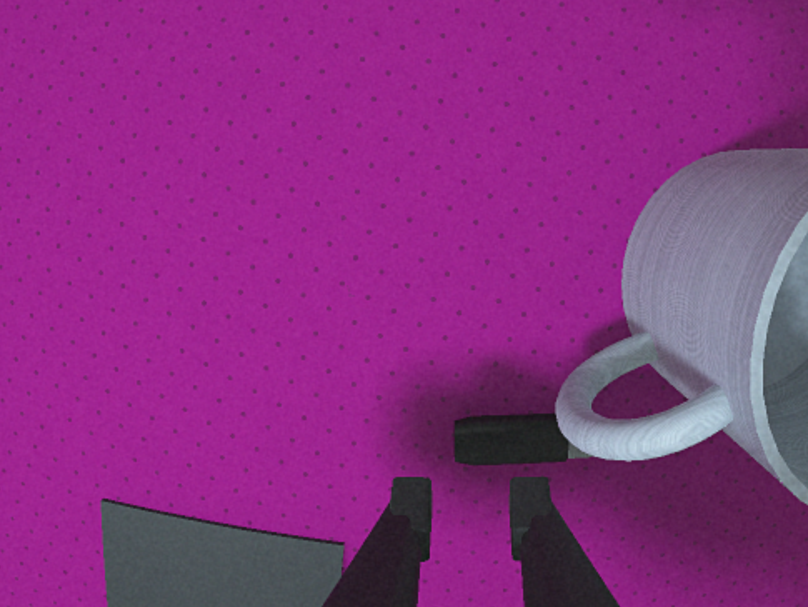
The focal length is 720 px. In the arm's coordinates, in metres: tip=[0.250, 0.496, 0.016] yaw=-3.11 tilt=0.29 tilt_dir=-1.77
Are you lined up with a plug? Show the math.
Plug: pixel (512, 441)
Going straight down, the gripper lands at: (456, 400)
Error right in the picture ~ 0.018 m
Error up in the picture ~ -0.012 m
Picture right, in the arm's axes = (cos(yaw), sin(yaw)) = (cos(-3.11), sin(-3.11)) = (-1.000, -0.032)
Picture up, in the arm's axes = (-sin(yaw), cos(yaw)) = (0.032, -1.000)
Move = error right * picture right + error up * picture up = 0.018 * (-1.000, -0.032) + (-0.012) * (0.032, -1.000) = (-0.018, 0.011) m
Target = tip + move = (0.250, 0.496) + (-0.018, 0.011) = (0.232, 0.507) m
Distance to move = sqrt((-0.018)**2 + 0.011**2) = 0.021 m
Lined up (within 0.02 m)? 0.021 >= 0.02, so no
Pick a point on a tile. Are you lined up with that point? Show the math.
Tile: pixel (210, 576)
Going straight down, the gripper lands at: (456, 400)
Error right in the picture ~ -0.093 m
Error up in the picture ~ -0.070 m
Picture right, in the arm's axes = (cos(yaw), sin(yaw)) = (cos(-3.11), sin(-3.11)) = (-1.000, -0.032)
Picture up, in the arm's axes = (-sin(yaw), cos(yaw)) = (0.032, -1.000)
Move = error right * picture right + error up * picture up = -0.093 * (-1.000, -0.032) + (-0.070) * (0.032, -1.000) = (0.091, 0.073) m
Target = tip + move = (0.250, 0.496) + (0.091, 0.073) = (0.341, 0.569) m
Distance to move = sqrt(0.091**2 + 0.073**2) = 0.117 m
Lined up (within 0.02 m)? 0.117 >= 0.02, so no
